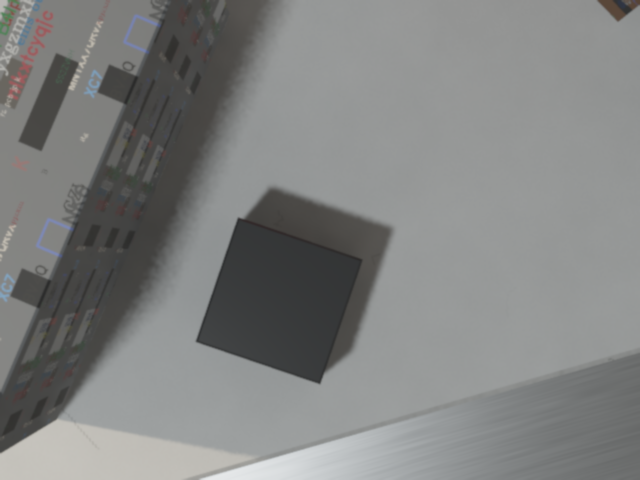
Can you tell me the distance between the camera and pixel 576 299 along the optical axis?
768 mm

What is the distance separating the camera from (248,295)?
2.371 ft

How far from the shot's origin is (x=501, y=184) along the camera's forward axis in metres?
0.77

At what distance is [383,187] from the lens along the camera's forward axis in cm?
76.8

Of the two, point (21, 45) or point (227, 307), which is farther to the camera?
point (227, 307)

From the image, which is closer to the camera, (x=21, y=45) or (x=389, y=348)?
(x=21, y=45)

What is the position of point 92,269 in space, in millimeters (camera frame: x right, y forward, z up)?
(-72, 668, -9)

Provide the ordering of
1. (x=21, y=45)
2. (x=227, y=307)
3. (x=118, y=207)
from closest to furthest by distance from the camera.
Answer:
(x=21, y=45)
(x=118, y=207)
(x=227, y=307)

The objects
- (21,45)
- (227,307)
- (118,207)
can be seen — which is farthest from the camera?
(227,307)

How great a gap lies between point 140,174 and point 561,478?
769mm

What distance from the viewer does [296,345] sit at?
2.371 feet

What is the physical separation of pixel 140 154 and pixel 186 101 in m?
0.08

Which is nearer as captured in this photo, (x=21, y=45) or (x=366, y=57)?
(x=21, y=45)

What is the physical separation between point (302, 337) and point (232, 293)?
0.03 meters

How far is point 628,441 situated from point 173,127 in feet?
2.42

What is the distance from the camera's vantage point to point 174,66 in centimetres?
65.5

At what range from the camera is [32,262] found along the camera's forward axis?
1.883ft

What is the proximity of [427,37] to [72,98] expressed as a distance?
0.22 m

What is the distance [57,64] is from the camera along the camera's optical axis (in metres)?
0.57

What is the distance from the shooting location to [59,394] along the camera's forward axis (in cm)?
73.5

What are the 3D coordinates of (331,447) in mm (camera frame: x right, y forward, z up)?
(8, 1406, -137)

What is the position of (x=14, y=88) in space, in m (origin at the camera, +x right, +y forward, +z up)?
(-0.083, 0.574, 0.041)

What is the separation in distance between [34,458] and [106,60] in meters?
0.23
